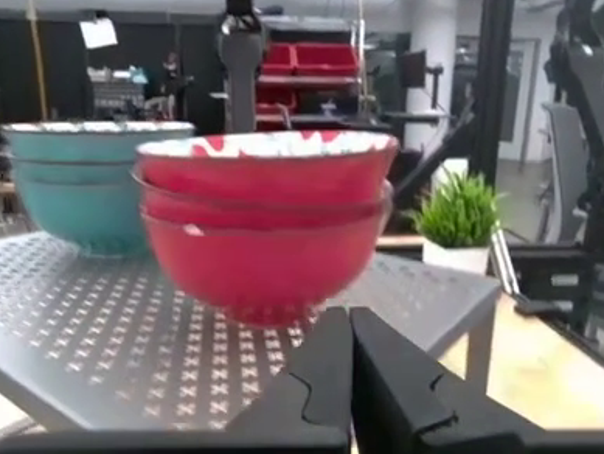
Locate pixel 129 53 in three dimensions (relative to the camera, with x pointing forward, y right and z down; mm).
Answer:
(4837, -1639, -1641)

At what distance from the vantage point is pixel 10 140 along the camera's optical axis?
28.7 cm

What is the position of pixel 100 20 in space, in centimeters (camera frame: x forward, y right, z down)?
(476.4, -188.8, -192.0)

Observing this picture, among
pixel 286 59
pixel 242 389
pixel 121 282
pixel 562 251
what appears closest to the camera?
pixel 242 389

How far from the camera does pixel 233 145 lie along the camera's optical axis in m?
0.284

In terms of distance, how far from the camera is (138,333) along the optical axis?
21.9 centimetres

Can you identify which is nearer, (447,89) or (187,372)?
(187,372)

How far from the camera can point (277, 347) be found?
8.12 inches

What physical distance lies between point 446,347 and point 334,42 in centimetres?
492.9

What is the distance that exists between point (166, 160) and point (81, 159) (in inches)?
4.57

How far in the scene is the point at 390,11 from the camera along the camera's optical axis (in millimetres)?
4713

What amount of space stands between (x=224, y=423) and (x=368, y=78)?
4.755 meters

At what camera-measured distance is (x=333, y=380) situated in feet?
0.233

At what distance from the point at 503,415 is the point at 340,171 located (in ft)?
0.427

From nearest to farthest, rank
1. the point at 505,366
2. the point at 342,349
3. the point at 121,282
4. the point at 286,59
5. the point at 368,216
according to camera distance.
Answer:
the point at 342,349, the point at 368,216, the point at 121,282, the point at 505,366, the point at 286,59

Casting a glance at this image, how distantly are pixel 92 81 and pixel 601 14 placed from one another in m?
4.723

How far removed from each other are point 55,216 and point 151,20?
16.568 ft

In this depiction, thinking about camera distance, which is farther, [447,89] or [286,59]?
[286,59]

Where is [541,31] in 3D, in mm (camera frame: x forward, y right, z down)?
(4361, 2061, -1677)

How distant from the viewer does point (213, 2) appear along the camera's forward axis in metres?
4.874

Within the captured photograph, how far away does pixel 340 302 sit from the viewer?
0.256m

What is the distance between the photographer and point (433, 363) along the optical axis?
7.8 centimetres
